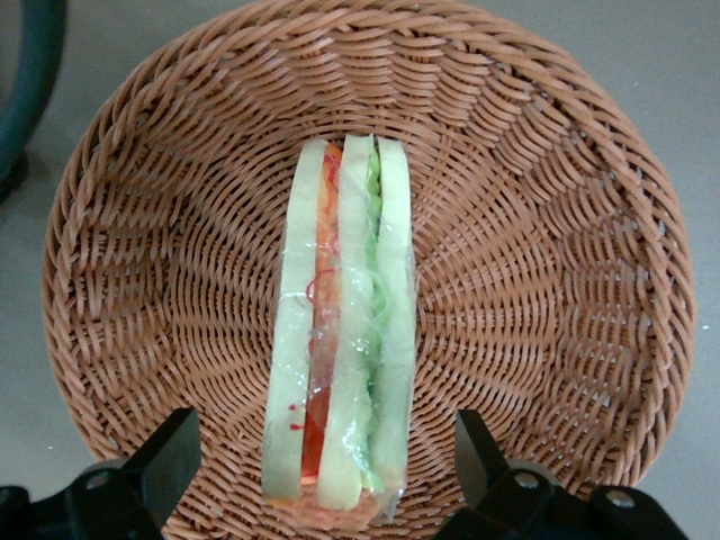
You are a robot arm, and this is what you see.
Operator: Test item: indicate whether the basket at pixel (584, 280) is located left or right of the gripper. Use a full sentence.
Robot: To line up with the basket at pixel (584, 280), the gripper must shift right.
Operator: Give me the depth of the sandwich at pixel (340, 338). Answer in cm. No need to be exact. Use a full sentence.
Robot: From the lens, the sandwich at pixel (340, 338) is about 15 centimeters away.
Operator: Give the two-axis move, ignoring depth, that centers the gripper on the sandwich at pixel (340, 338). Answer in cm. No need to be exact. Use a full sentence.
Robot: Lining the jaws up with the sandwich at pixel (340, 338) requires a translation of 0 centimeters right and 3 centimeters up.
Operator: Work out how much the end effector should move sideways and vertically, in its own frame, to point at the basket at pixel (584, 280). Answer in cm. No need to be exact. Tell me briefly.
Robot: It's 12 centimeters right and 4 centimeters up.
